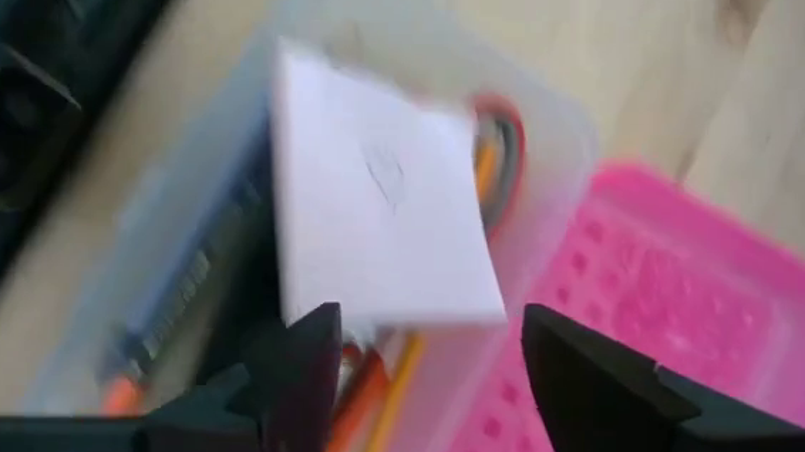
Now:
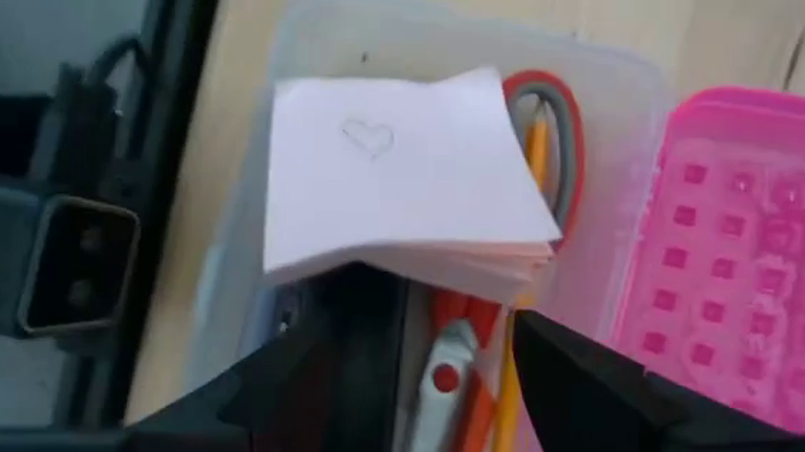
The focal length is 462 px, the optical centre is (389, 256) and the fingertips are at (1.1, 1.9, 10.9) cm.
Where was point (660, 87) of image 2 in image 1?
[593, 144]
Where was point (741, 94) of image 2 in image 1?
[647, 177]
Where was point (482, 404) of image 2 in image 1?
[377, 380]
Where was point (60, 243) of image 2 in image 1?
out of view
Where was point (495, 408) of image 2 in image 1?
[387, 384]
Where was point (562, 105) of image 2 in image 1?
[513, 136]
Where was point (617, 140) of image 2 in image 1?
[549, 183]
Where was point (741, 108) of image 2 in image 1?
[646, 191]
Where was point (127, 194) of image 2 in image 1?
[71, 77]
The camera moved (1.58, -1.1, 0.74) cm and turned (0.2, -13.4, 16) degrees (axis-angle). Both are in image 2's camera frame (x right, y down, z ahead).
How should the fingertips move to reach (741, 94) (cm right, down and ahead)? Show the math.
Same point in image 1: (647, 177)
Lens distortion: small
With the camera's turn undone = (647, 177) rotated by (-0.2, 13.4, -16) degrees = (771, 68)
Disparity in x = 771 − 741 = 30 px
Pixels from centre = 771 − 389 = 382 px
Depth = (focal length × move right − pixels from centre × move ahead) / disparity = (462 × 1.58 − 382 × 0.74) / 30 = (729.96 − 282.68) / 30 = 447.28 / 30 = 14.9 cm
Right of the camera ≈ 11.5 cm
Down from the camera ≈ -5.3 cm
From the fingertips = (right, down, depth) − fingertips = (11.5, -5.3, 14.9) − (1.1, 1.9, 10.9) = (10.4, -7.2, 4.0) cm
Between the fingers? no
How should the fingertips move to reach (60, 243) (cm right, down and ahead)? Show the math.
Same point in image 1: out of view, so can't triangulate
Depth by eye ≈ 14.2 cm
Right of the camera = (x − centre x) × depth / focal length = (60 − 389) × 14.2 / 462 = -10.1 cm
Down from the camera = (y − centre y) × depth / focal length = (243 − 256) × 14.2 / 462 = -0.4 cm
From the fingertips = (right, down, depth) − fingertips = (-10.1, -0.4, 14.2) − (1.1, 1.9, 10.9) = (-11.2, -2.3, 3.3) cm
Between the fingers? no
